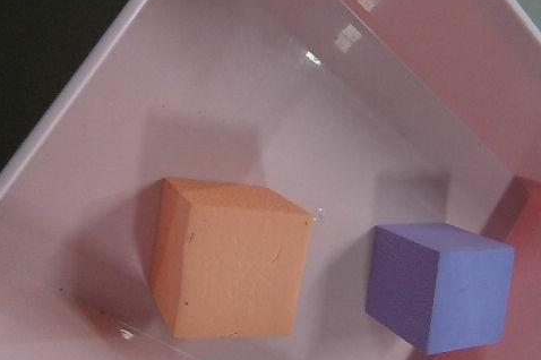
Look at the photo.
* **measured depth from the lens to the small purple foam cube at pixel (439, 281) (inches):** 11.5
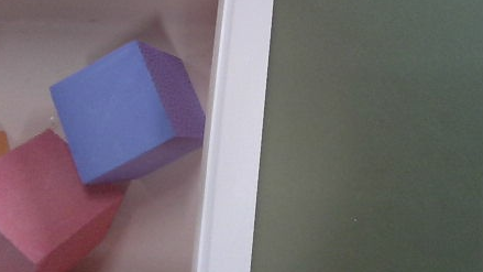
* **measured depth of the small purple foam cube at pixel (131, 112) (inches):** 11.2
